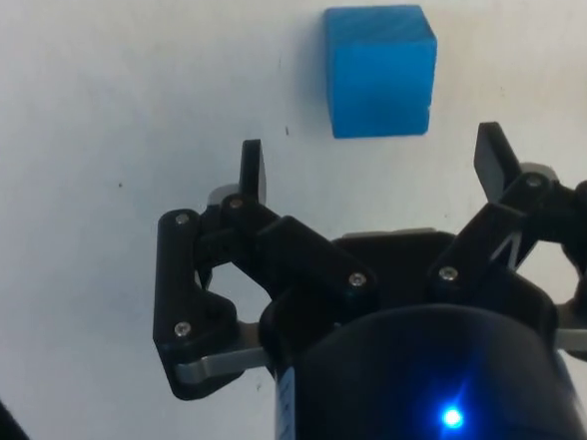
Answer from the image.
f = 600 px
[request] Is the blue cube @ (379, 71) more in the foreground than the point at (526, 26)? (Y/N)
[reply] Y
[request] Quick one: depth of the point at (172, 0) in cm? Answer in a sentence.
[reply] It's 31.8 cm away.
[request] Depth to the point at (194, 103), please. Report lengths in cm. Answer in a sentence.
[reply] I'd say 35.4 cm.
